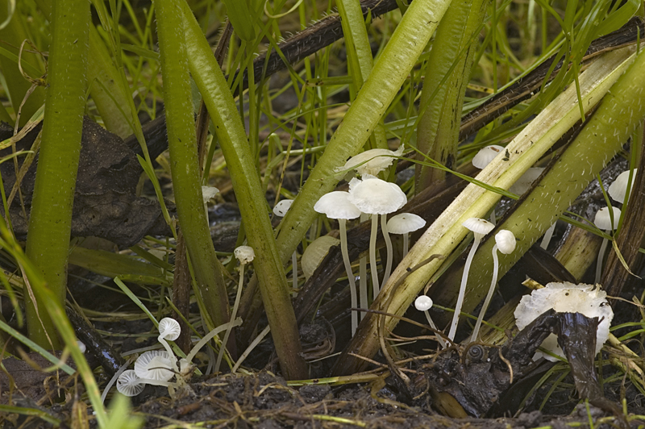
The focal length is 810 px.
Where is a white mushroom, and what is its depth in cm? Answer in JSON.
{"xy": [343, 214], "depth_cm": 17.1}
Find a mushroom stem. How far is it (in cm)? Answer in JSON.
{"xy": [349, 273], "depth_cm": 18.6}
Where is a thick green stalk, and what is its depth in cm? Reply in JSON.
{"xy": [482, 203], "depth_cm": 18.3}
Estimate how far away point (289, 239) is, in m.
0.193
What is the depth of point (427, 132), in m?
0.201
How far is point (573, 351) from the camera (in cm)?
16.3
